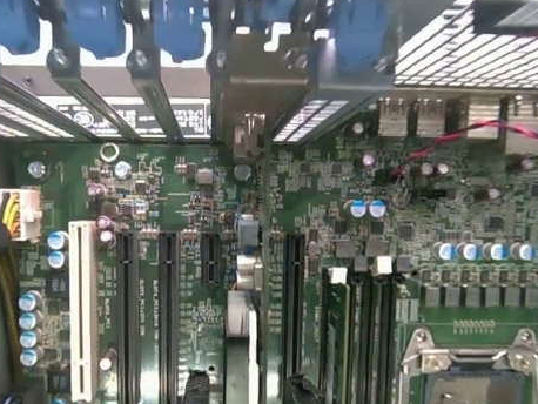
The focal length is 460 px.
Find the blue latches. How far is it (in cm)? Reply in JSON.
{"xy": [92, 18], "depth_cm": 10.1}
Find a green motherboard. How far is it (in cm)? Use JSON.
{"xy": [416, 207], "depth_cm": 23.2}
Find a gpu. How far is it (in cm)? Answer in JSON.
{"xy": [246, 335], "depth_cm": 15.9}
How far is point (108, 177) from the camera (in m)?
0.23
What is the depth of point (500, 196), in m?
0.23
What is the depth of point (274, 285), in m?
0.23
